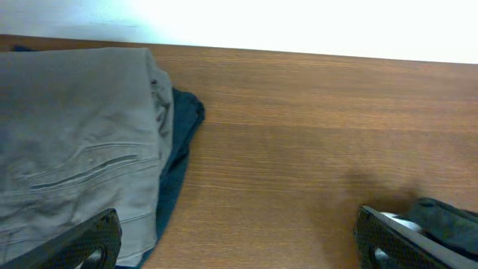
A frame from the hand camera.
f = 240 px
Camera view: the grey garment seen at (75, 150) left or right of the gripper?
Confirmed: left.
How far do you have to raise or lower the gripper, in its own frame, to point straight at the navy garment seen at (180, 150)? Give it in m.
The gripper's vertical error to the navy garment seen at (180, 150), expressed in its own frame, is 0.098 m down.
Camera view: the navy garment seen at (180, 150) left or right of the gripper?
Confirmed: left.
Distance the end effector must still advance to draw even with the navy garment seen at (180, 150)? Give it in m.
0.226 m ahead.
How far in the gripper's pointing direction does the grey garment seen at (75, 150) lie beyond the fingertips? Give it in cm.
16.8 cm ahead.
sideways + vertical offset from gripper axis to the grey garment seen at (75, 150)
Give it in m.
Move the gripper 0.187 m to the left and 0.065 m down.
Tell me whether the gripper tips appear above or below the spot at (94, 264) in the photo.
In the photo, the gripper tips are above the spot at (94, 264).
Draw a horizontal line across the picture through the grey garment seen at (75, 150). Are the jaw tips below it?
Yes.
